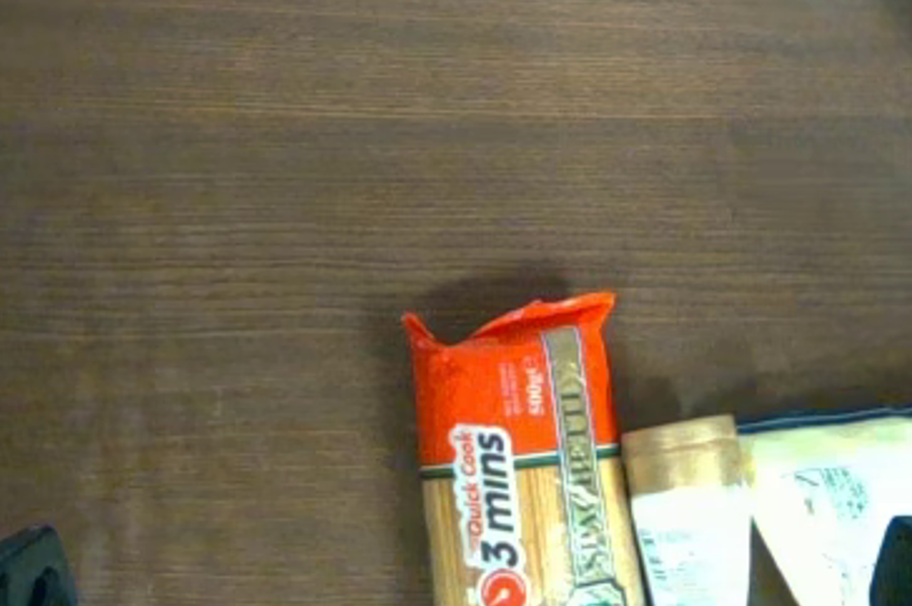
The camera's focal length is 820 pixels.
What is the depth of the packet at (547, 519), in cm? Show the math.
Actual size ≈ 7.9 cm
Edges: (428, 534), (625, 510)
Size in the image = sqrt((625 - 428)^2 + (534 - 510)^2) = 198 px
Depth = focal length * actual size / size in the image = 820 * 7.9 / 198 = 32.7 cm
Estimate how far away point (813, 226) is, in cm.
40.2
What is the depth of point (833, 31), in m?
0.43
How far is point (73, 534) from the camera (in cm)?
34.1
